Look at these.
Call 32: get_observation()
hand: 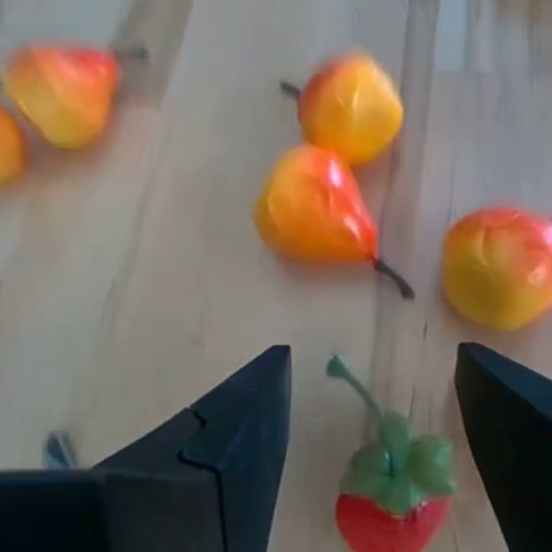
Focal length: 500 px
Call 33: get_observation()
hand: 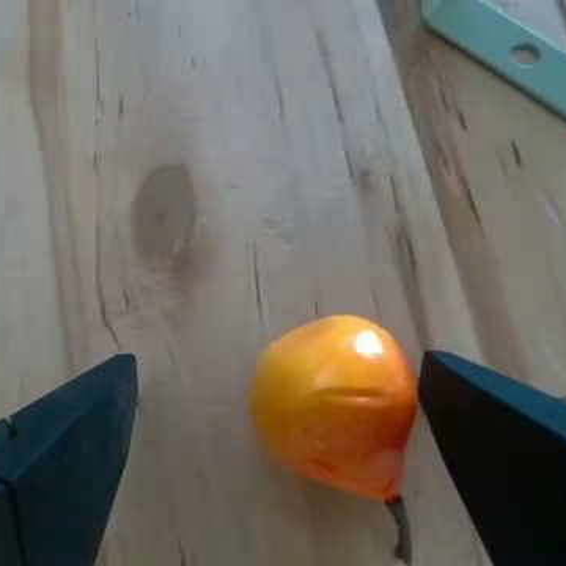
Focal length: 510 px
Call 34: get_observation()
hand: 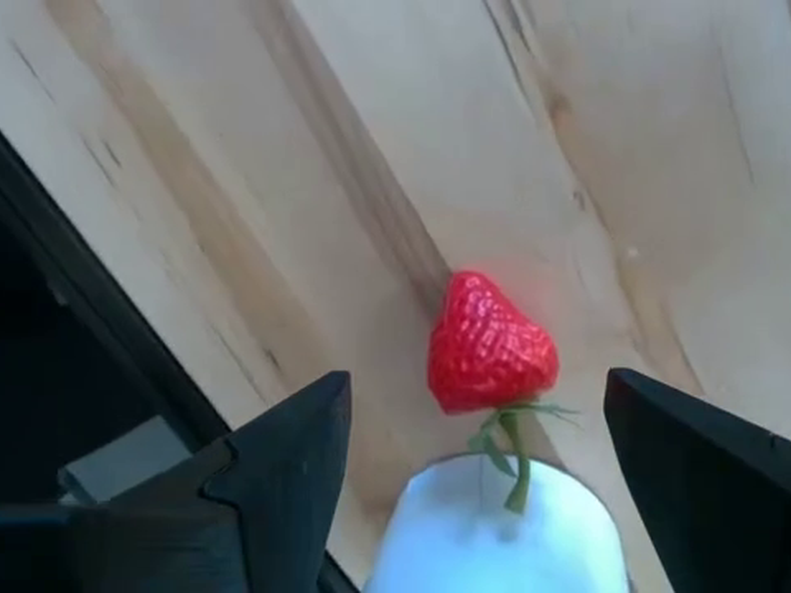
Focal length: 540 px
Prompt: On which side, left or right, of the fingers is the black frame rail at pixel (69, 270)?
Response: left

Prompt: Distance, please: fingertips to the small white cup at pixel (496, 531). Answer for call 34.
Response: 45 mm

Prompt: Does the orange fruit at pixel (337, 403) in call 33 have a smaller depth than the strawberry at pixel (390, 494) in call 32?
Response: yes

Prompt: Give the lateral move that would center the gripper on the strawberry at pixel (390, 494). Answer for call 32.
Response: right 2 mm

